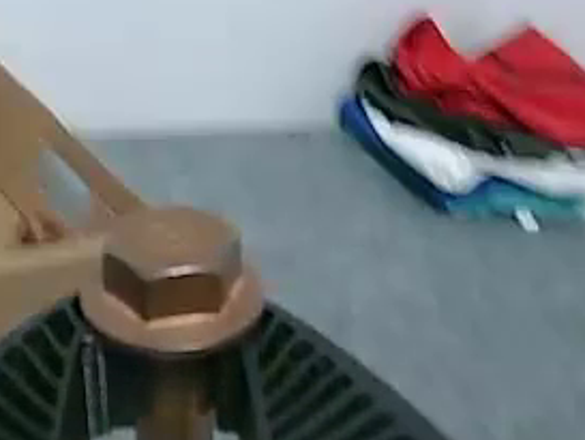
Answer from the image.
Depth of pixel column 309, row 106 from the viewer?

It's roughly 775 millimetres from the lens.

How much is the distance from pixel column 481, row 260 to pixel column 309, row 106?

It's about 198 millimetres.

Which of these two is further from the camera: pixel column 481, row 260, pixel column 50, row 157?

Pixel column 481, row 260 is farther.

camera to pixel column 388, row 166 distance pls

Pixel column 388, row 166 sits about 750 millimetres away.

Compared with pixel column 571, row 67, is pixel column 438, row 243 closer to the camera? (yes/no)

Yes

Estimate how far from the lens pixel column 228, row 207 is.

Estimated at 613 millimetres.

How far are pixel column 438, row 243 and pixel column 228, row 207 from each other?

The distance is about 149 millimetres.

